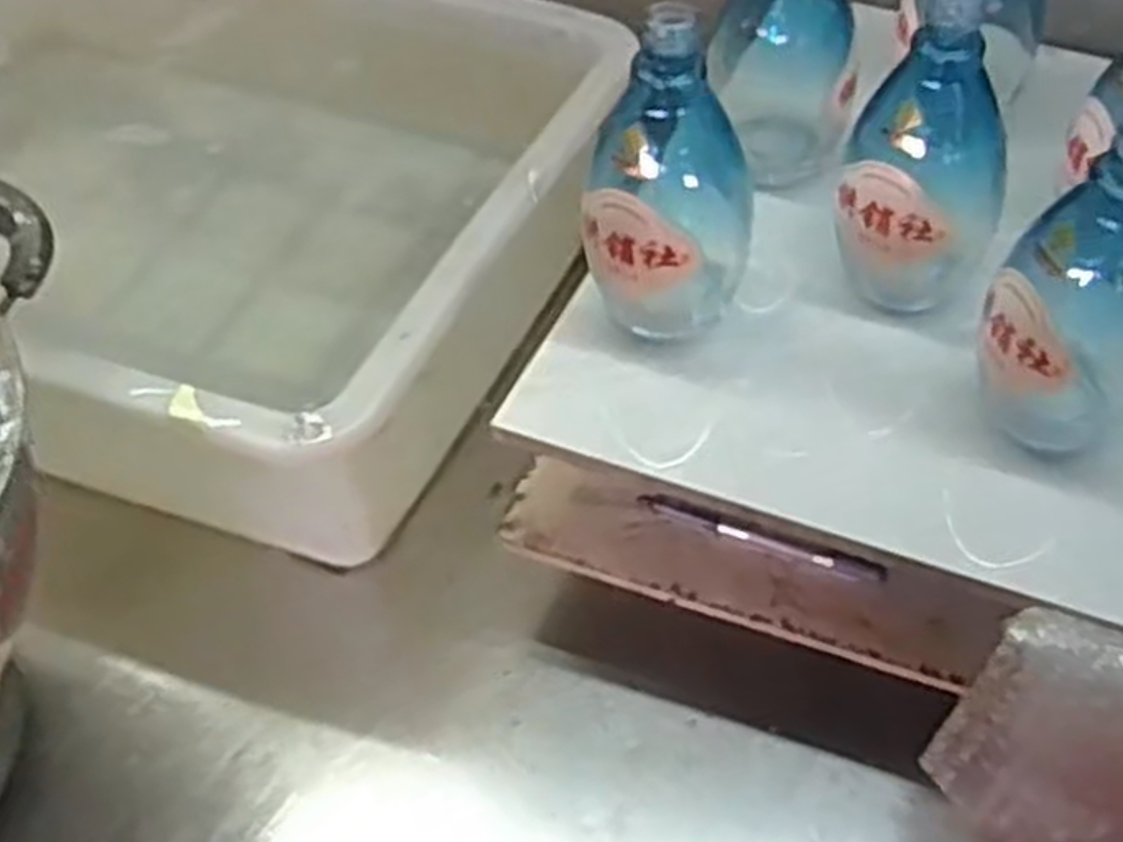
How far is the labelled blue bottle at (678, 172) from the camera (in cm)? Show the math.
Edge pixels: (667, 2), (667, 343)
Real size ≈ 14.3 cm
Apparent size = 343 - 2 = 341 px
Focal length ≈ 1170 px
Depth = focal length × real size / apparent size = 1170 × 14.3 / 341 = 49.1 cm
